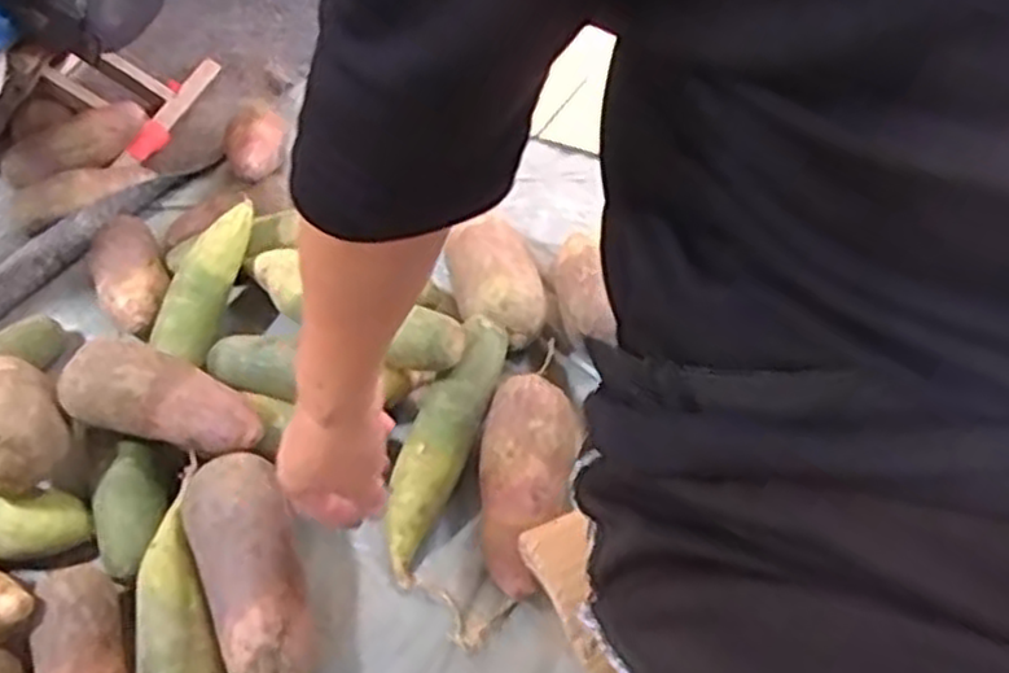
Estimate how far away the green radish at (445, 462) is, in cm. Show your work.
Edge pixels: (492, 322), (397, 581)
Actual span ~ 20.9 cm
Span in the image = sqrt((492 - 397)**2 + (581 - 322)**2) = 276 px
Focal length ~ 900 px
Depth = focal length * actual span / span in the image = 900 * 20.9 / 276 = 68.2 cm
